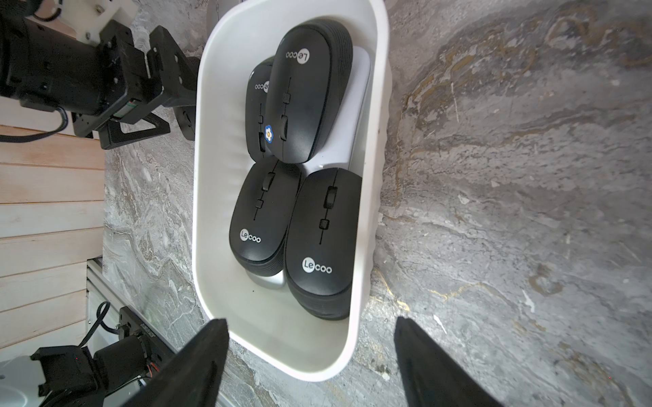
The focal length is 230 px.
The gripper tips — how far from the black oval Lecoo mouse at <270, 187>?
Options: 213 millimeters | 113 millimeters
113 millimeters

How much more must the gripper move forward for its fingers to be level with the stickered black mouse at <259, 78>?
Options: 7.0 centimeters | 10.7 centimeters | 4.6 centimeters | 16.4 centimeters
16.4 centimeters

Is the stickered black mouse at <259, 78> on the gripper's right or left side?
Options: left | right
left

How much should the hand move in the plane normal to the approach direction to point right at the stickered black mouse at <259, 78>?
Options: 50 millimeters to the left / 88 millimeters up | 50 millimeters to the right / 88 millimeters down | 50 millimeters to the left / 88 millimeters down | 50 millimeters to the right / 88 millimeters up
50 millimeters to the left / 88 millimeters up

